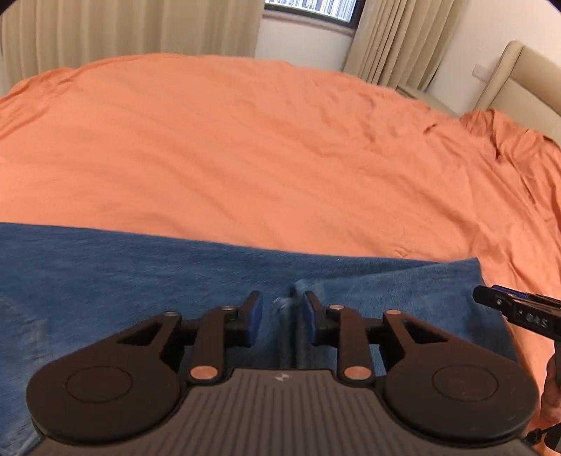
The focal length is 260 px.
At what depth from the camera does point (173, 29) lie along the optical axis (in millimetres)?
736

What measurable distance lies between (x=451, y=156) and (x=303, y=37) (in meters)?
1.040

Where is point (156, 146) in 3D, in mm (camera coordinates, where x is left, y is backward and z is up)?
(137, -265, 100)

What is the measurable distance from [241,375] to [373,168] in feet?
1.055

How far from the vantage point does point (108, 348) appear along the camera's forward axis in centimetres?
6.2

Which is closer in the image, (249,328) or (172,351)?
(172,351)

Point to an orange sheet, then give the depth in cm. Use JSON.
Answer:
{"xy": [245, 147], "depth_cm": 29.3}

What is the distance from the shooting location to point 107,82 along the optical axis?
0.367 meters

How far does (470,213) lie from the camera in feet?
1.050

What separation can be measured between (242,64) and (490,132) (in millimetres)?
791

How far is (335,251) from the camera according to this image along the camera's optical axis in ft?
0.719

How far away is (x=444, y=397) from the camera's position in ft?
0.145

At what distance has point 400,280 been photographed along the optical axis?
0.614ft

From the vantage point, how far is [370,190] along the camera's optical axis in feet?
0.966

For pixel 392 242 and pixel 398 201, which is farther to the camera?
pixel 398 201

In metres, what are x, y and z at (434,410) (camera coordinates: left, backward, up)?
(-0.035, -0.042, -0.039)

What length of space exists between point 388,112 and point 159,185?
502 millimetres

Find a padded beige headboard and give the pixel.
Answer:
(522, 81)

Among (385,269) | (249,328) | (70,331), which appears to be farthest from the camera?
(385,269)
